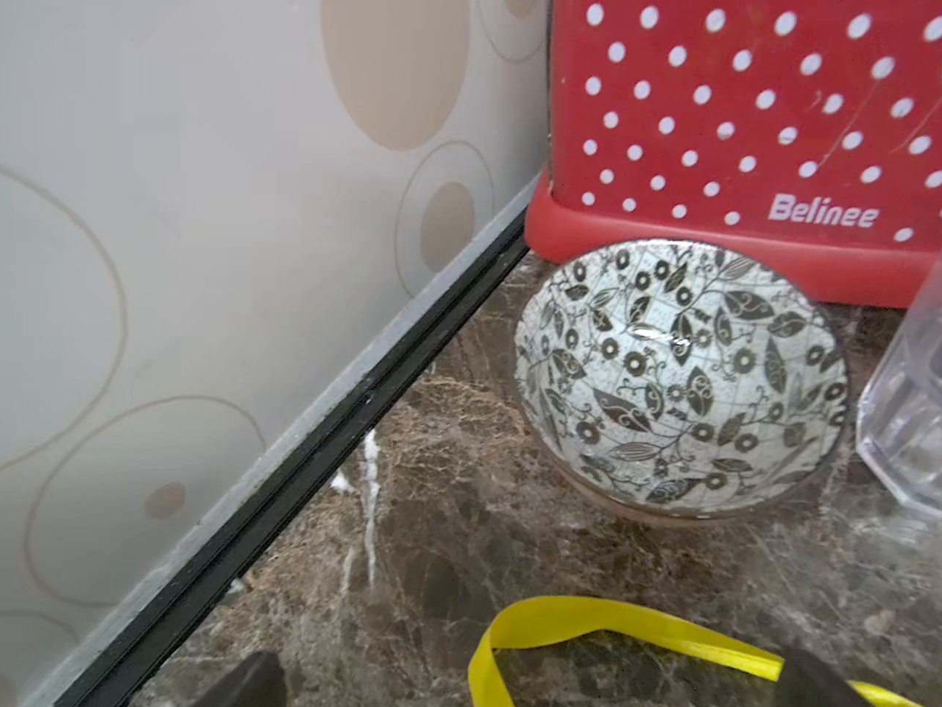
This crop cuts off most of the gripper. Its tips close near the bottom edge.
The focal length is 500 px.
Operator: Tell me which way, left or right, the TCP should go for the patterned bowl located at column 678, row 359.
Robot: For alignment with the patterned bowl located at column 678, row 359, the direction of travel is right.
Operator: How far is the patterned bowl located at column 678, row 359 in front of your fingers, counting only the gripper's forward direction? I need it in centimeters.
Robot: Ignoring sideways offset, the patterned bowl located at column 678, row 359 is ahead of the fingertips along the approach axis by 14.6 cm.
